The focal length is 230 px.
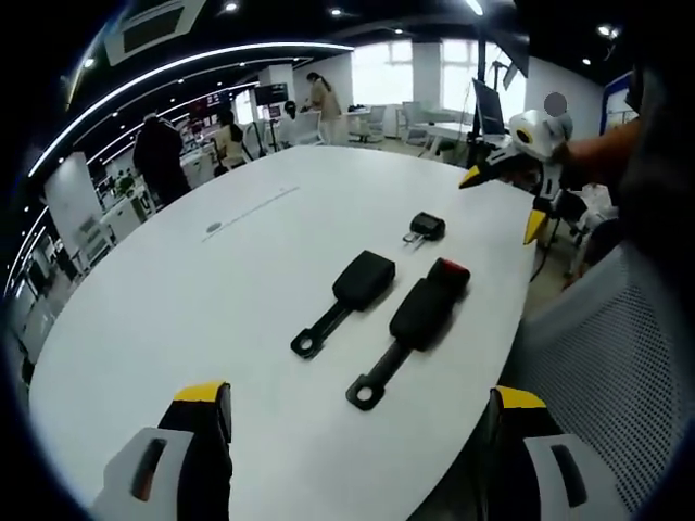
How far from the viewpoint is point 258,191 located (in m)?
0.570

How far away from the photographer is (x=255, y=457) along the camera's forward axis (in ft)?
0.504

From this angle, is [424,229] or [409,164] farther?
[409,164]

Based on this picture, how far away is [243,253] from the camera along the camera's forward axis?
0.370 metres

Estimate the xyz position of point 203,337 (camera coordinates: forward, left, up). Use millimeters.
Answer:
(250, 207, -80)

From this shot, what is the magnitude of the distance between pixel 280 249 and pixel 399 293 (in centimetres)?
21.0

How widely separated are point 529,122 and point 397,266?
0.952 feet

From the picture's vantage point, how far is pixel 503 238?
14.51 inches

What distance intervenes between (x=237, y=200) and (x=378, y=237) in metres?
0.427

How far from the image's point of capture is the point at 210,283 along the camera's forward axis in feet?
1.050

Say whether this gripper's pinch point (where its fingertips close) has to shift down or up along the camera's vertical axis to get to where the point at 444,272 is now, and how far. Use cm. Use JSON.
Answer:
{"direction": "up", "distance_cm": 6.3}

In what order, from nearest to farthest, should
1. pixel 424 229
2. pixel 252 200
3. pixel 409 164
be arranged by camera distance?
pixel 424 229 → pixel 252 200 → pixel 409 164

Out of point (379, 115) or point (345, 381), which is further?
point (379, 115)

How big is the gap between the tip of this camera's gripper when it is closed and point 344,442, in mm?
107

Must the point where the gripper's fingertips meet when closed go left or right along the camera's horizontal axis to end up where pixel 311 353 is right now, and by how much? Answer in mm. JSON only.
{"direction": "left", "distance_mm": 55}

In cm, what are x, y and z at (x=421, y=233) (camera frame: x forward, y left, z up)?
(36.5, -10.3, 7.1)

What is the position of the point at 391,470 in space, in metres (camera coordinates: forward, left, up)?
(0.147, -0.028, -0.169)

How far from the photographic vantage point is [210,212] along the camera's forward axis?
1.698 feet

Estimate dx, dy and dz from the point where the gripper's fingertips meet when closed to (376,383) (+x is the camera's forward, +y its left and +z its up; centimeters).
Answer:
(9.0, -1.3, -4.5)

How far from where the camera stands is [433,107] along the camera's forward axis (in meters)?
3.216

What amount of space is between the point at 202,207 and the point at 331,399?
0.646 m

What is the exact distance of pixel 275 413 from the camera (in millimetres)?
189

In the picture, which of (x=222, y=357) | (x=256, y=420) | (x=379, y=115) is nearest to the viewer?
(x=256, y=420)

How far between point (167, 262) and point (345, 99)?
5352 mm

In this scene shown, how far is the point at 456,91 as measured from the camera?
2.846 m

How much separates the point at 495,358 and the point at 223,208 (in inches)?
25.73

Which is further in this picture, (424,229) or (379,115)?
(379,115)
